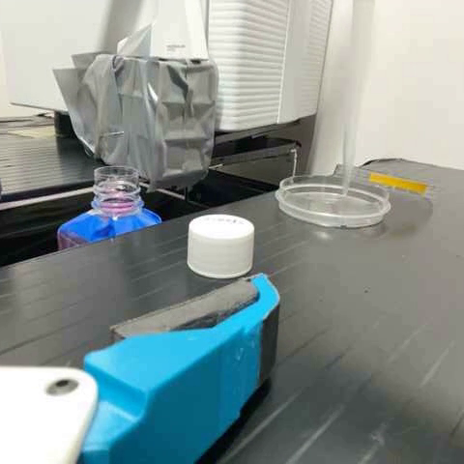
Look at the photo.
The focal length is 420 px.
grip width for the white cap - 4 cm
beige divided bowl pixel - Not found
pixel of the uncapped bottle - (112,214)
